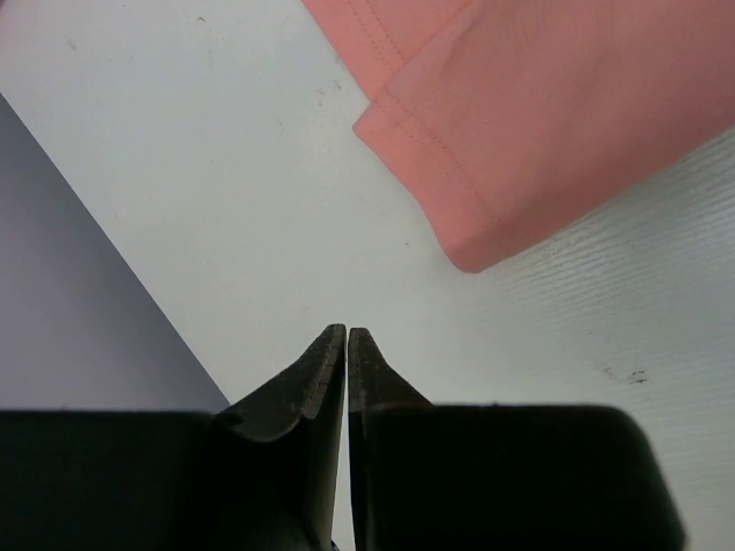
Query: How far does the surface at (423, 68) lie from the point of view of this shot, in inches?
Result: 7.4 inches
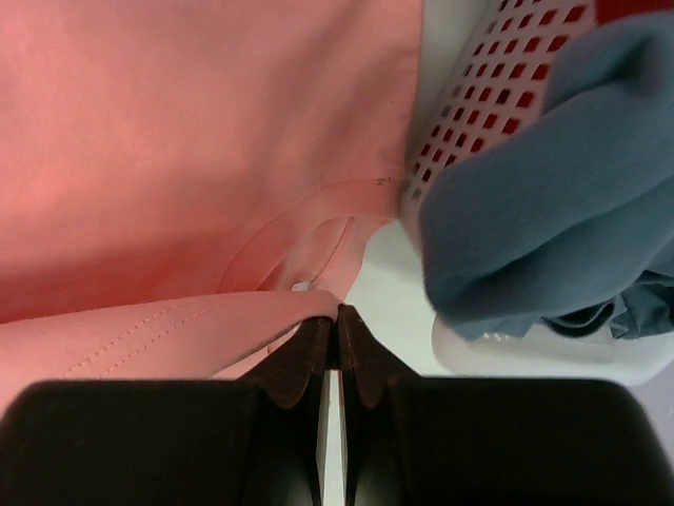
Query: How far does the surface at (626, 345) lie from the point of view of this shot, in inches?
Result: 11.4 inches
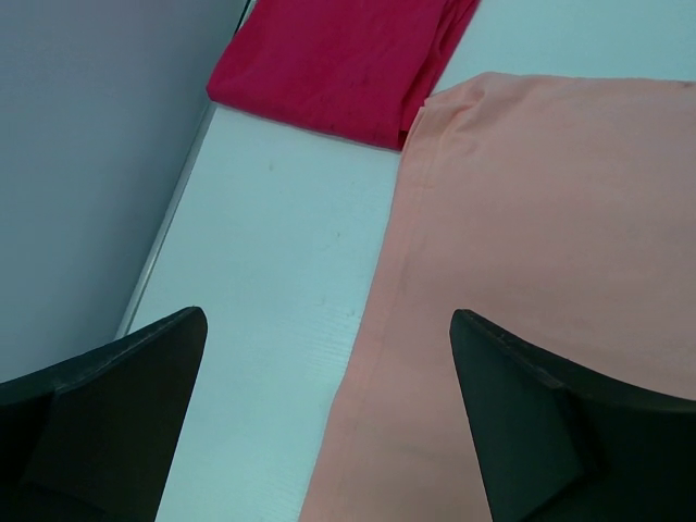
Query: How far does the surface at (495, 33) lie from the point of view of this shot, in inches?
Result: 16.8 inches
